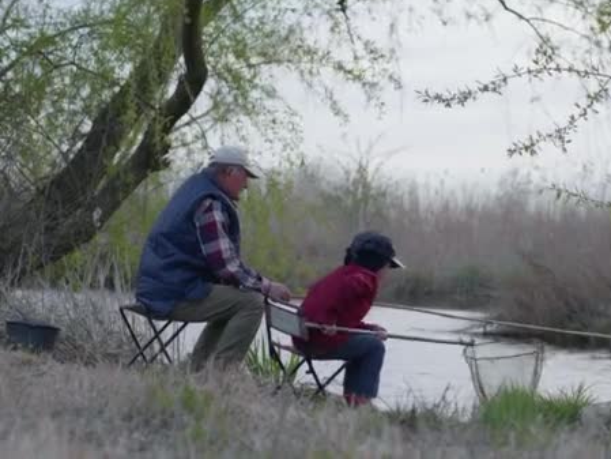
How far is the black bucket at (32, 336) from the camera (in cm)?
1616.0
